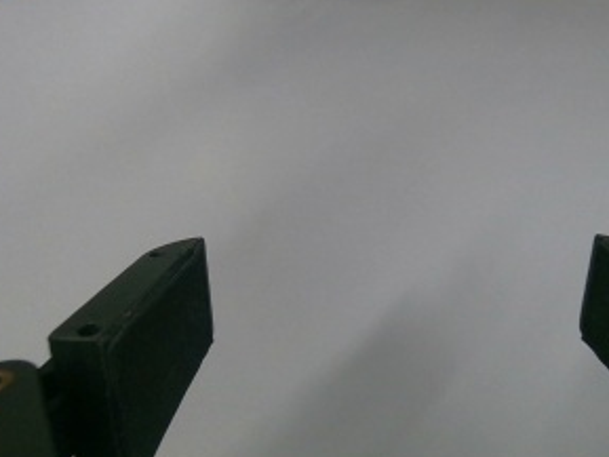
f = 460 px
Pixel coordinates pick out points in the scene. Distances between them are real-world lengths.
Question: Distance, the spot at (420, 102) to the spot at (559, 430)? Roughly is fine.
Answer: 137 mm.

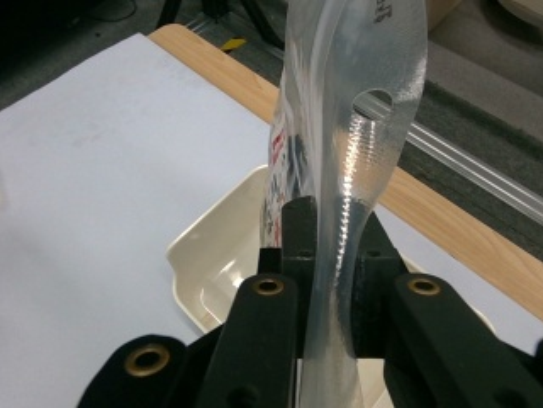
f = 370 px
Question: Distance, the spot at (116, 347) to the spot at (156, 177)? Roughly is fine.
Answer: 188 mm.

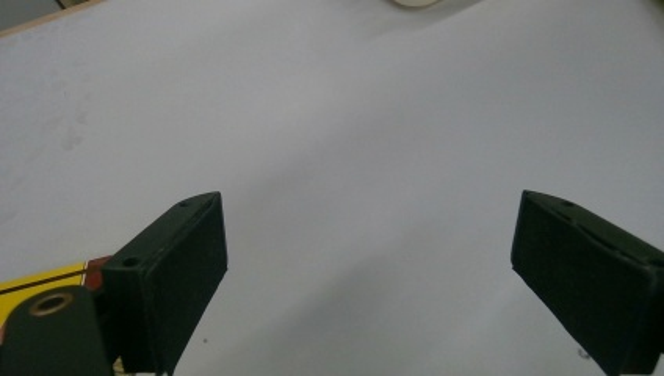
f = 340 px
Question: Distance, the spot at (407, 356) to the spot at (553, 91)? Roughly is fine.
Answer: 177 mm.

